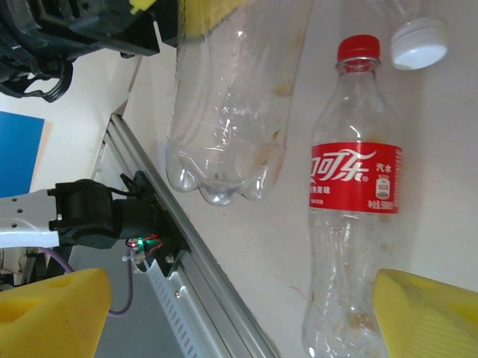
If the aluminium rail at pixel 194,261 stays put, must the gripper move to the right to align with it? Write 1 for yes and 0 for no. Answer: 0
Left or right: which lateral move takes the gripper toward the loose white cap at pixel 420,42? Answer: Right.
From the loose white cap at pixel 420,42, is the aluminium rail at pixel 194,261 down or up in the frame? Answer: Down.
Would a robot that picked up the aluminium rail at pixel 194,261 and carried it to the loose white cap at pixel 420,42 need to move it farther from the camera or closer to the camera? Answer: Closer.
